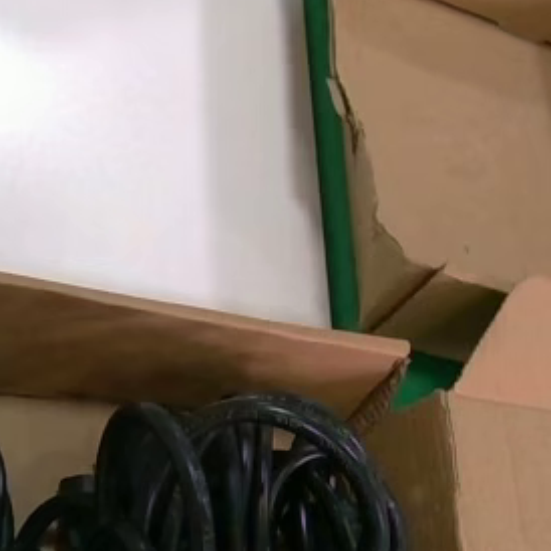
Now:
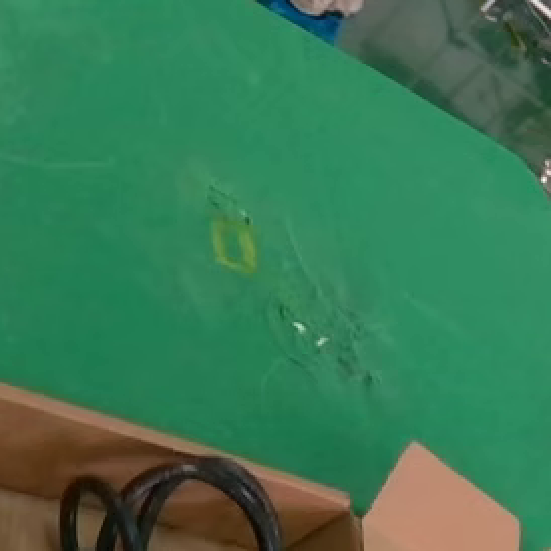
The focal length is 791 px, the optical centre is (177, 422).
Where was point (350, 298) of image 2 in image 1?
out of view
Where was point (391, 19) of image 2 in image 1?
out of view
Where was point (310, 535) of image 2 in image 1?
out of view
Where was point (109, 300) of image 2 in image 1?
out of view
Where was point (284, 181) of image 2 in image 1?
out of view
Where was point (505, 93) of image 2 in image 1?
out of view
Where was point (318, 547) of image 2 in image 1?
out of view
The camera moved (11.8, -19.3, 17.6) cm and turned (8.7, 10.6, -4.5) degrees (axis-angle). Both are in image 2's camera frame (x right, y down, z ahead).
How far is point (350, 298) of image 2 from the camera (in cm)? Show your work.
Same point in image 1: out of view, so can't triangulate
Depth ≈ 51.3 cm
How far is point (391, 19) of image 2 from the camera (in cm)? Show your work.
Same point in image 1: out of view, so can't triangulate
Depth ≈ 322.3 cm
